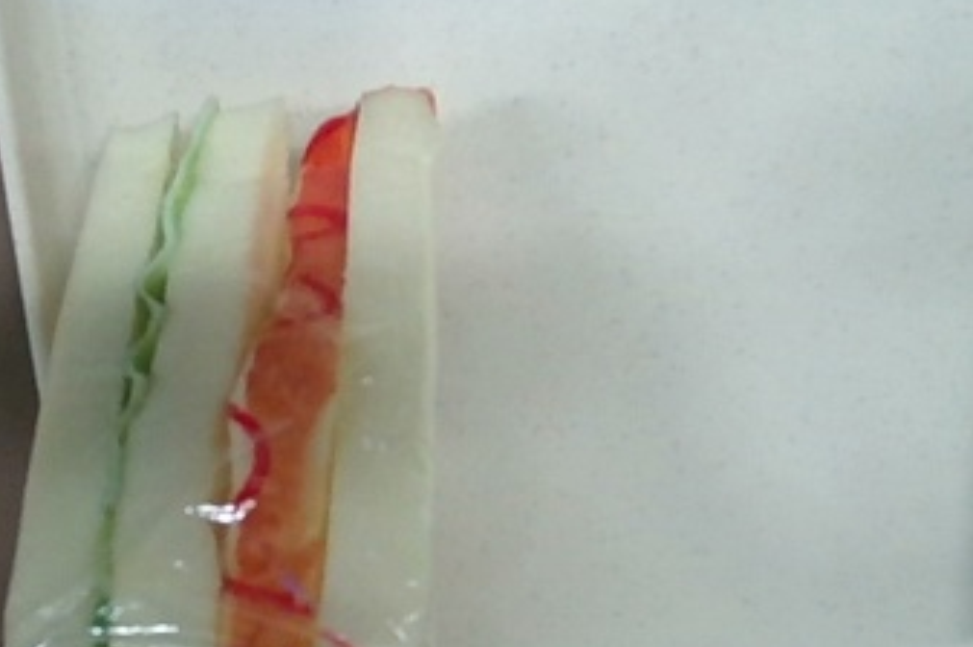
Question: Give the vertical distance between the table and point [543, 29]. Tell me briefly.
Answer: Measured up from the table, point [543, 29] is at 0.0 cm.

